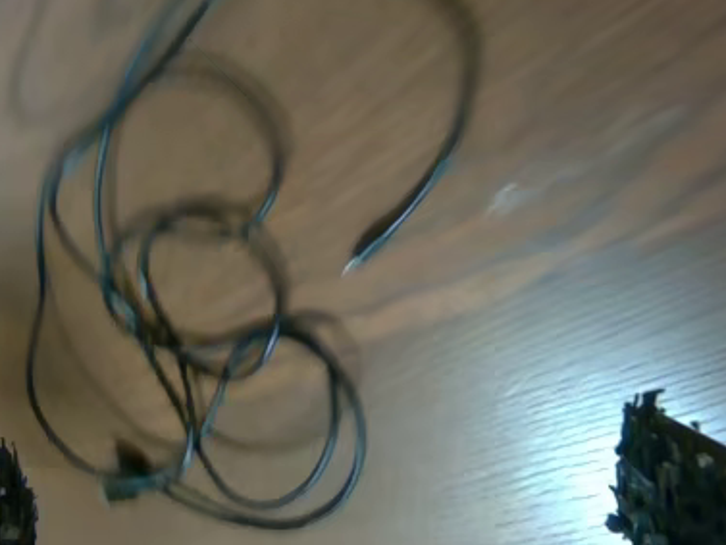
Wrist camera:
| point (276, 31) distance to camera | 31.2 centimeters. |
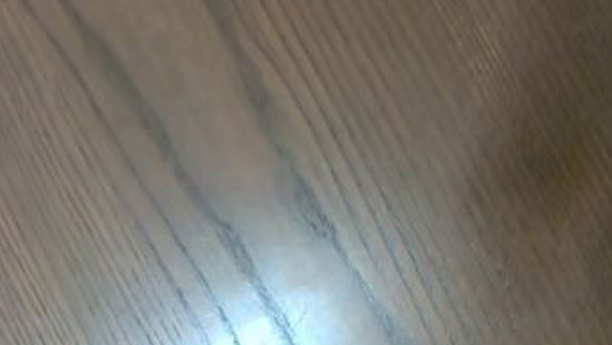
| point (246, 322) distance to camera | 26.8 centimeters. |
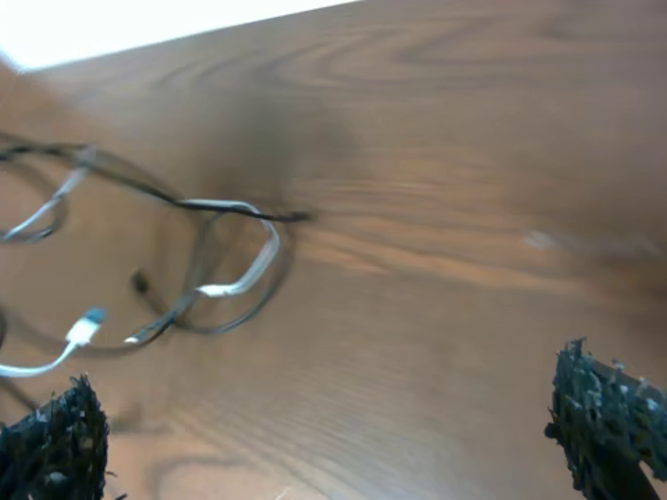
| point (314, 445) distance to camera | 34.5 centimeters. |
